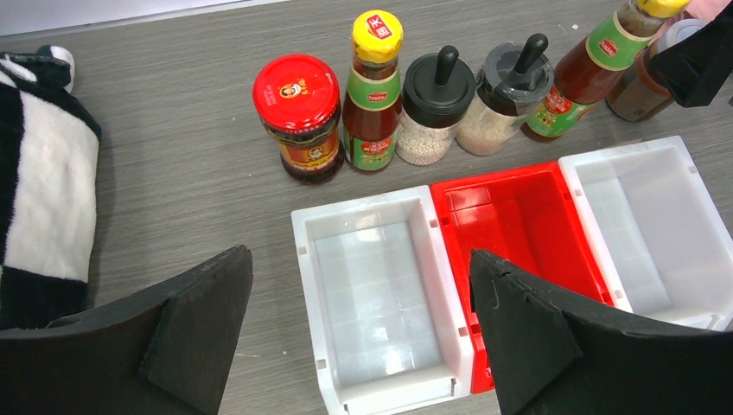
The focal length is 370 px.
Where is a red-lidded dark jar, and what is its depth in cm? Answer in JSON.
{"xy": [296, 95], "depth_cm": 27.9}
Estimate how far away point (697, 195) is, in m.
0.326
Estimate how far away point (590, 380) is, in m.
0.070
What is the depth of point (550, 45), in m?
0.462
